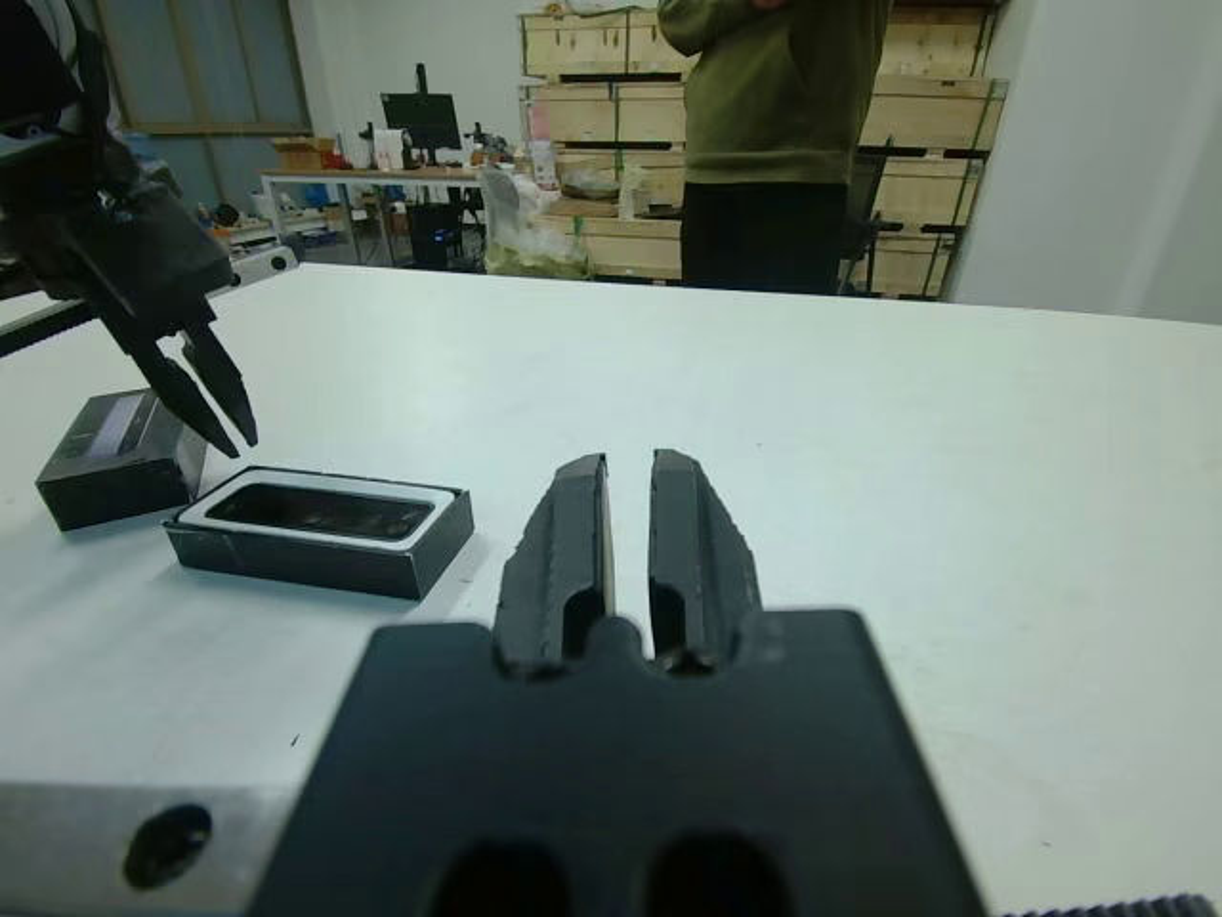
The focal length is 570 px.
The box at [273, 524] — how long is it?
11.1 centimeters

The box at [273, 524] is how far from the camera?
22.3 centimeters

